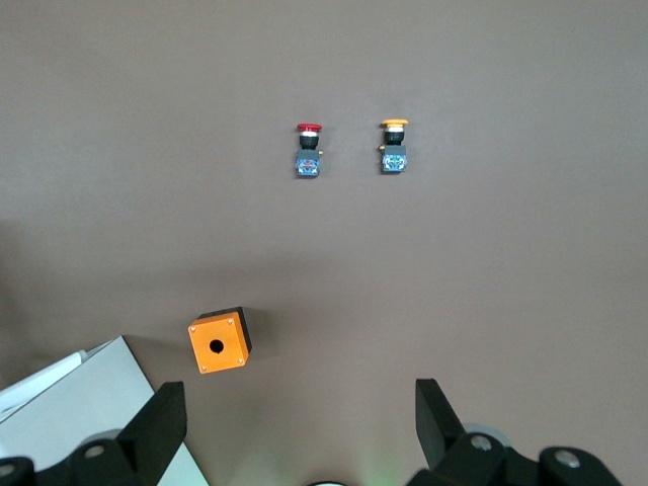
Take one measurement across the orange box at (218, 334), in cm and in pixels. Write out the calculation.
Actual size ≈ 8.7 cm
Opposite edges: (213, 312), (227, 367)
Apparent size = √((227 - 213)² + (367 - 312)²) = 57 px
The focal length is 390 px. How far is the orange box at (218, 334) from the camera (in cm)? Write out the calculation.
Distance from the camera = focal length × actual size / apparent size = 390 × 8.7 / 57 = 59.5 cm
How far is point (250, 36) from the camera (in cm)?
58.8
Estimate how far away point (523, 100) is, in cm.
60.0
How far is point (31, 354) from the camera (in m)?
0.661
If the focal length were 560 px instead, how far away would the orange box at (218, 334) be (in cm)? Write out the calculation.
Distance from the camera = focal length × actual size / apparent size = 560 × 8.7 / 57 = 85.5 cm
